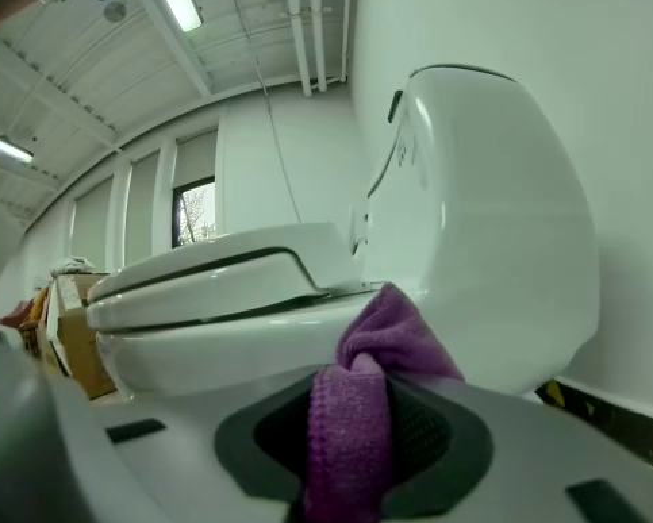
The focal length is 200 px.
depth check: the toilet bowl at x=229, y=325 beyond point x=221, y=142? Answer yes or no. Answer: no
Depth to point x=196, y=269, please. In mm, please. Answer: roughly 150 mm
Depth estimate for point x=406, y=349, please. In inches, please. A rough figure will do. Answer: roughly 4 in
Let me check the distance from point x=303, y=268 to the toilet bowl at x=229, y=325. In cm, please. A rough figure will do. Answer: roughly 7 cm
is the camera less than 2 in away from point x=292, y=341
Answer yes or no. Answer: no
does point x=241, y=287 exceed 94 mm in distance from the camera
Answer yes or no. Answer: yes
